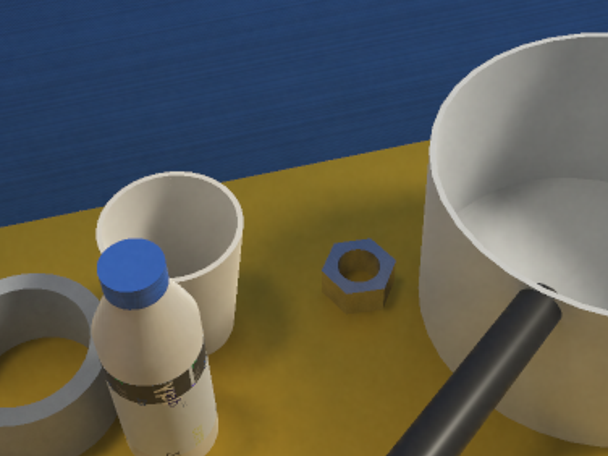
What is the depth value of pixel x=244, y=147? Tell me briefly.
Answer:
Somewhere near 1.001m.
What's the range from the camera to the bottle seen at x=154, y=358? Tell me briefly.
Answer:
0.421m, roughly.
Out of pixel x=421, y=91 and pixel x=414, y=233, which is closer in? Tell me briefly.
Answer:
It's pixel x=414, y=233.
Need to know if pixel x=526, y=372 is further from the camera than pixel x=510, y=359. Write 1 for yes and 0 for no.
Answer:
1
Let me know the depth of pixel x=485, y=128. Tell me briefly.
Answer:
It's roughly 0.569m from the lens.
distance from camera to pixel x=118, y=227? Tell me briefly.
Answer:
Somewhere near 0.514m.
